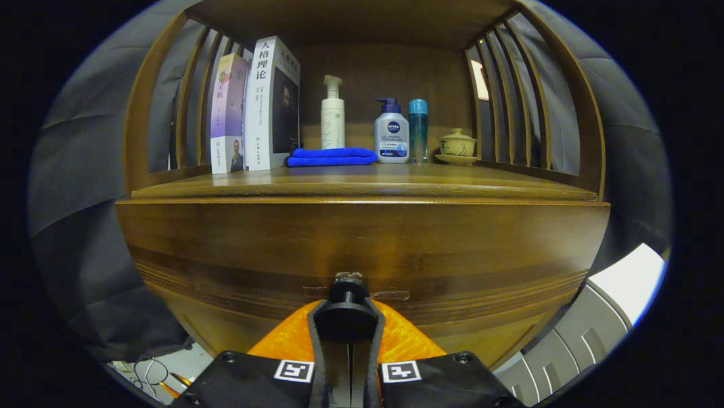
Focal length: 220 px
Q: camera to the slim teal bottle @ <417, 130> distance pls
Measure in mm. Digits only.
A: 377
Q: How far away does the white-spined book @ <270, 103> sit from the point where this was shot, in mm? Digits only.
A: 275
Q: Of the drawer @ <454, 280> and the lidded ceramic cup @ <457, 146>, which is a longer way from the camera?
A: lidded ceramic cup
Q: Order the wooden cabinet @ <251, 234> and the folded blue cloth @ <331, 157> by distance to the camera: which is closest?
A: wooden cabinet
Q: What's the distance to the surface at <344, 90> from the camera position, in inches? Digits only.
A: 17.4
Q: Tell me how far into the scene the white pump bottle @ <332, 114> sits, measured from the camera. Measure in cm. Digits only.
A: 36.2
